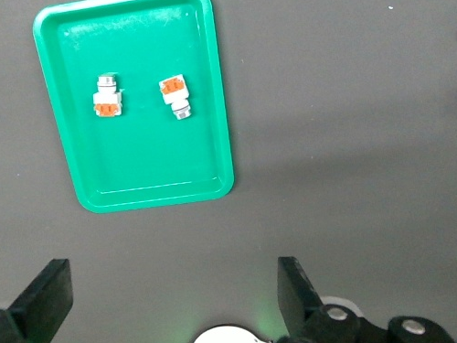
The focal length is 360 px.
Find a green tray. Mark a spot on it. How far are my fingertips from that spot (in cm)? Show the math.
Where the fingertips would meet: at (176, 281), depth ≈ 16.4 cm
Green tray: at (142, 157), depth ≈ 59.9 cm
Ahead = object depth − fingertip depth = 59.9 − 16.4 = 43.5 cm
Right of the fingertips ≈ -8.5 cm
Down from the fingertips ≈ -4.5 cm
Straight-line distance = √(ahead² + right² + down²) = √(43.5² + (-8.5)² + (-4.5)²) = 44.6 cm
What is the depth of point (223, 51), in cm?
54.5
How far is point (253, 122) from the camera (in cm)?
57.7
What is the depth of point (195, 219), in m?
0.631
